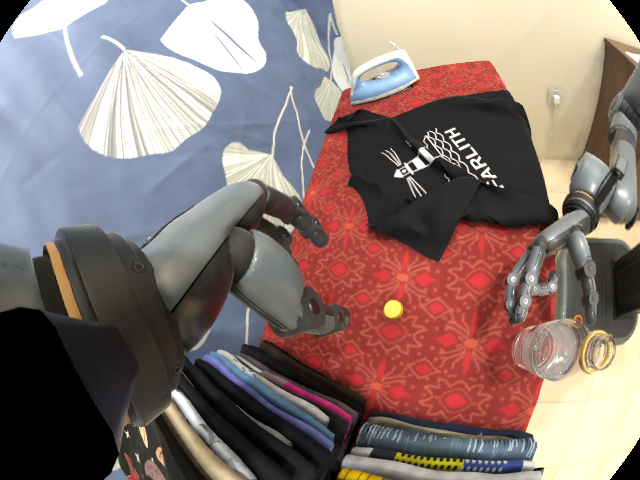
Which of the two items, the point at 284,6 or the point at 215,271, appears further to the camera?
the point at 284,6

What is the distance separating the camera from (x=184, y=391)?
0.21 metres

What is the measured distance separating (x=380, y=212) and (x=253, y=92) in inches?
17.79

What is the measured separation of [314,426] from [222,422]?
106 mm

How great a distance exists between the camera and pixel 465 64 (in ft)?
1.51

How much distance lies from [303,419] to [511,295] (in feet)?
0.94

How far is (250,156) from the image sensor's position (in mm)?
524

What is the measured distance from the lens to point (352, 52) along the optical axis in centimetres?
74.6

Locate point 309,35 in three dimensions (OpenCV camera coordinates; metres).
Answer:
(-0.043, -0.842, 0.665)

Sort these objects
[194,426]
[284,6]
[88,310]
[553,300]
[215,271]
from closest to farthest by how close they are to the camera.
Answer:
[88,310], [215,271], [194,426], [553,300], [284,6]

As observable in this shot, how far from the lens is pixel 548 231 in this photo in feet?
0.54

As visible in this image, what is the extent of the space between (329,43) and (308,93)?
1.105 ft

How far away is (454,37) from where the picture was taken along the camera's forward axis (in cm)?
51.4

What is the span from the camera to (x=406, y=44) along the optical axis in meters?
0.63

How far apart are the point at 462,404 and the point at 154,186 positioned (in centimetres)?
63.4

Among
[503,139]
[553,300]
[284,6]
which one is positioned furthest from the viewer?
[284,6]

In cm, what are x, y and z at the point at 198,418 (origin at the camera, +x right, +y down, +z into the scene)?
(-13.0, 19.0, 16.4)

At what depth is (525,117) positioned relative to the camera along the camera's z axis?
0.32m

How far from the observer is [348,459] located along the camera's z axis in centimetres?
18.5

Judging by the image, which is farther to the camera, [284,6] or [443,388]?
[284,6]

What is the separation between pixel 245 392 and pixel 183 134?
47.8cm

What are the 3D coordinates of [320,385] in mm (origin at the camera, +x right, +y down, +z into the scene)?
(1, 234, 313)
